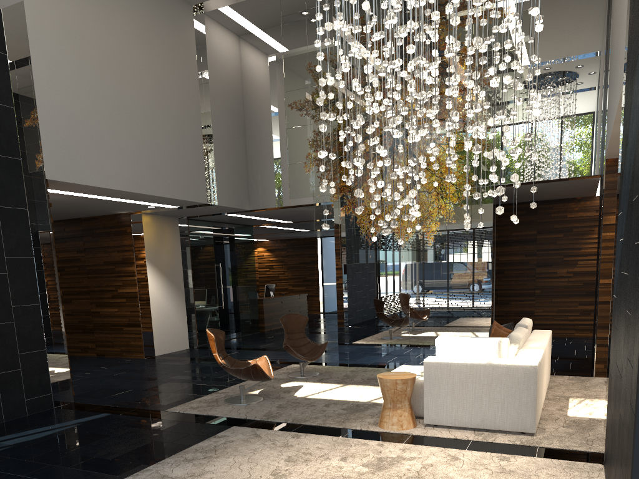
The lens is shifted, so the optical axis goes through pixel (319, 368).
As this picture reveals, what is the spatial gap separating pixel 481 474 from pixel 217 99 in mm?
8373

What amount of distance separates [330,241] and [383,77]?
456 inches

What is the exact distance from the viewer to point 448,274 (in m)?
9.17

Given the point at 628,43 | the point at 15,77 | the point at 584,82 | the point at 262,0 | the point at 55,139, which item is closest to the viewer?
the point at 628,43

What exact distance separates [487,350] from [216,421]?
291 cm

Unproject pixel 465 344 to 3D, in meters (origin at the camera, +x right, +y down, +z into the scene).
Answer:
(1.41, -0.23, 5.21)

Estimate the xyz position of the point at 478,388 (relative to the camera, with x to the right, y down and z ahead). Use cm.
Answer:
(148, 18, 500)

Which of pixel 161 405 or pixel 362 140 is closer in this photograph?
pixel 161 405

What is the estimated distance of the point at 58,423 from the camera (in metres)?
6.01

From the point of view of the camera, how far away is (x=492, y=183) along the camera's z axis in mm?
8622

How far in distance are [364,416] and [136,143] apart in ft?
17.6

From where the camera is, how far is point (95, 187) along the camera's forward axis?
7288mm

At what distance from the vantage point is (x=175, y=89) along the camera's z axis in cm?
855

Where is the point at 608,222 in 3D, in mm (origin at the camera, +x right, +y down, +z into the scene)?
(3670, -1862, 6842)

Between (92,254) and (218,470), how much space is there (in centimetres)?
801

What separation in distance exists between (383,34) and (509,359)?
2.94 metres

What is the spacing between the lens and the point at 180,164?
873cm

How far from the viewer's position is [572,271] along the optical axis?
36.0 ft

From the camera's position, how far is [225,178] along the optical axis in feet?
32.3

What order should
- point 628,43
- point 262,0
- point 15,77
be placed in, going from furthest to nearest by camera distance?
point 262,0
point 15,77
point 628,43

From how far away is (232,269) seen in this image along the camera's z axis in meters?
13.2

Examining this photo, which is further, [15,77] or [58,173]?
[58,173]
